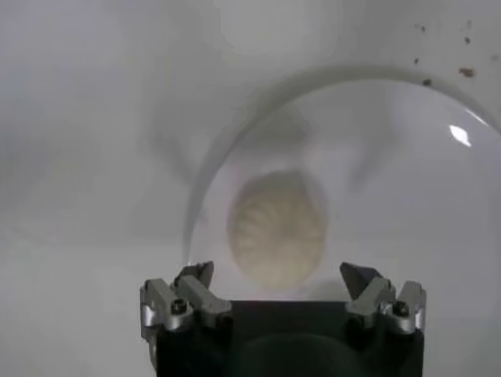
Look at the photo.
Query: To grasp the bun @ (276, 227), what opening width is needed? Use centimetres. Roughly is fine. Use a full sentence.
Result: The bun @ (276, 227) measures 9 cm across.
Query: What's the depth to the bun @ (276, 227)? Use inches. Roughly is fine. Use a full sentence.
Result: The depth of the bun @ (276, 227) is 11 in.
